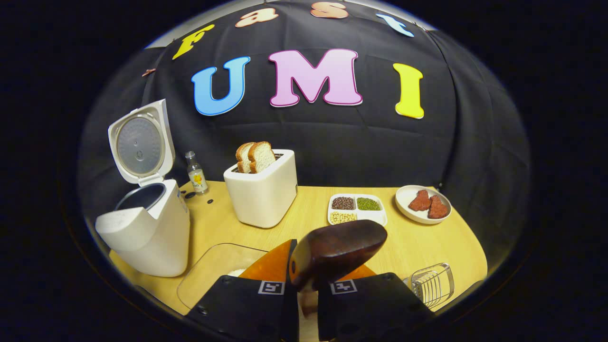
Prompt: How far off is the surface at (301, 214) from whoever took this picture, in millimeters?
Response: 402 millimeters

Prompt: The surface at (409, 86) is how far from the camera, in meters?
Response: 0.437 meters

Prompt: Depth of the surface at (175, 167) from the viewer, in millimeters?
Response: 628 millimeters

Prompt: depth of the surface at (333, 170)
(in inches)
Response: 25.0 inches

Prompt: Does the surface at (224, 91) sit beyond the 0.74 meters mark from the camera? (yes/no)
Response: no

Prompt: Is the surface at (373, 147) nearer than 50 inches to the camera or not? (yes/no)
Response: yes

